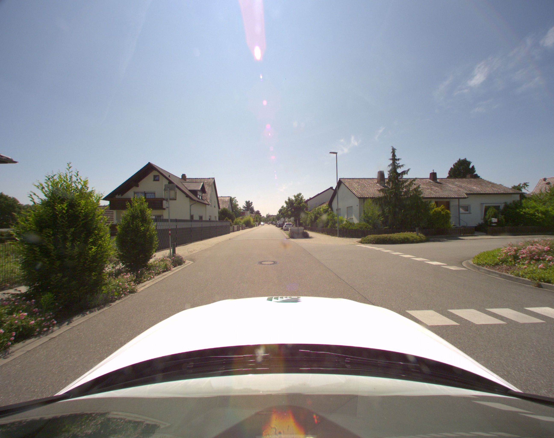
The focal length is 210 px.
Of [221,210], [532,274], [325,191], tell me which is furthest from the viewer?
[325,191]

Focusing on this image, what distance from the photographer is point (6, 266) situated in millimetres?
5330

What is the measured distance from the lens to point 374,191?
22.5 meters

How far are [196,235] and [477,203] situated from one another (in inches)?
1181

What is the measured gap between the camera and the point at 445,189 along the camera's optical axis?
23.3 meters

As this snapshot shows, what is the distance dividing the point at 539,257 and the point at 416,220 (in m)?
13.7

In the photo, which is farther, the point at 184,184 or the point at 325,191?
the point at 325,191

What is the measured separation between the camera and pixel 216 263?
8085mm

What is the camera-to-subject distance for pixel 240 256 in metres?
9.61

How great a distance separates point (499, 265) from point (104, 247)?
1115 centimetres

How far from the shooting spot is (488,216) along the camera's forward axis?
20.7 metres

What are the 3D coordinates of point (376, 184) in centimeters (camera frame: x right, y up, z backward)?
(1135, 383, -2454)

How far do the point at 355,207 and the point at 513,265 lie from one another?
16.5 metres

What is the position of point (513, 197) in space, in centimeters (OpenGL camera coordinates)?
(2646, 223, -2363)

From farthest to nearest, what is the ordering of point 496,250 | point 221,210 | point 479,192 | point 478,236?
point 221,210 → point 479,192 → point 478,236 → point 496,250

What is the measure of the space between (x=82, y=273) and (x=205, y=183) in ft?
107

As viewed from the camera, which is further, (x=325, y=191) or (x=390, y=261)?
(x=325, y=191)

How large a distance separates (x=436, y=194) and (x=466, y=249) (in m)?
13.3

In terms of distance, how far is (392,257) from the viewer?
29.3ft

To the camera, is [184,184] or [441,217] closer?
[441,217]

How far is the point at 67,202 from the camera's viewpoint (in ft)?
13.6

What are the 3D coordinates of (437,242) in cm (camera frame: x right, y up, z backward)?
(1132, -178, -1501)

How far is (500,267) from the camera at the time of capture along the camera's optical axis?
20.9ft
